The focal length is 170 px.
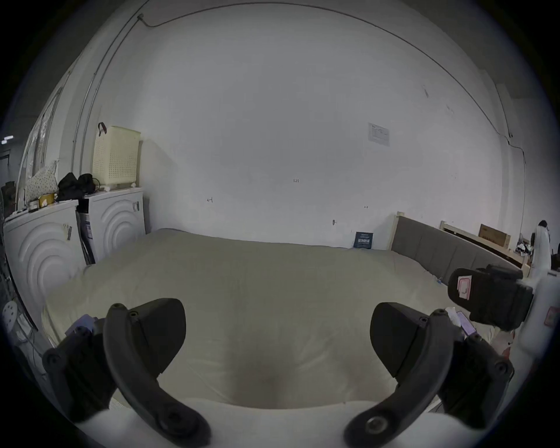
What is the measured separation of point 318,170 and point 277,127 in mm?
445

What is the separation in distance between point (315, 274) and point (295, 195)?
0.625 metres

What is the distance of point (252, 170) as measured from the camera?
3.783ft

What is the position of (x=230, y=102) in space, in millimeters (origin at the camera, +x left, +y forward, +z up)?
(381, 1009, 939)

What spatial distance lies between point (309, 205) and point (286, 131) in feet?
1.919

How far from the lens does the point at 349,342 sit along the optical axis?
39.6cm

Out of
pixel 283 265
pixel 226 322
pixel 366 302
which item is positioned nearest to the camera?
pixel 226 322

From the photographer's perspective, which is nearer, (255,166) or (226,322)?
(226,322)

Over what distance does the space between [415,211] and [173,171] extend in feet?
7.308

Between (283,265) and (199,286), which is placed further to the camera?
(283,265)

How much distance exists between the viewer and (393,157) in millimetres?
1154

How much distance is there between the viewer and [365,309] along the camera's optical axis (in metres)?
0.546

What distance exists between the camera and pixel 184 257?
0.790 m

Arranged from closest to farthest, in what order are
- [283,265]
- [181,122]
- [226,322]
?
1. [226,322]
2. [283,265]
3. [181,122]

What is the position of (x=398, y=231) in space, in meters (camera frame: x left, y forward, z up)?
(-1.000, 1.172, -0.056)

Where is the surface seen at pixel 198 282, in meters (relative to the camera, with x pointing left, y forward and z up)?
(0.342, 0.612, -0.240)

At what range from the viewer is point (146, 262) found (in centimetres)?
64.7

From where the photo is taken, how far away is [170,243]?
918 mm

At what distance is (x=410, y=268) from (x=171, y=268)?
4.493 ft

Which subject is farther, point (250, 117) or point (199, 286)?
point (250, 117)

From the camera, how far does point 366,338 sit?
15.94 inches

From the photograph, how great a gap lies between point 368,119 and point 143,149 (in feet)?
6.471

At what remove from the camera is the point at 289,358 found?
0.343m
